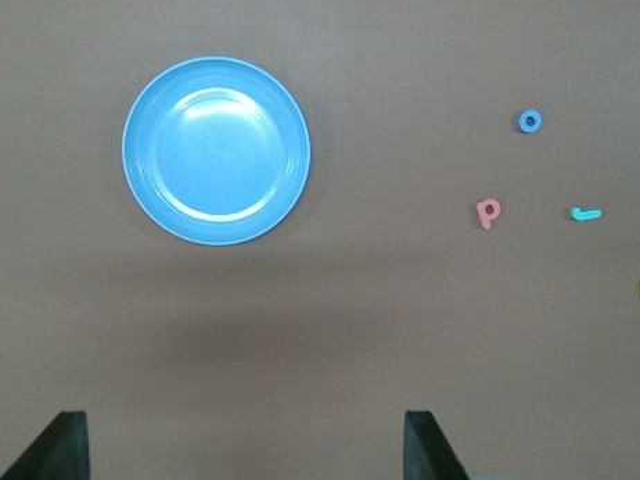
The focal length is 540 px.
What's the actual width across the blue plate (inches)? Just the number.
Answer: 8
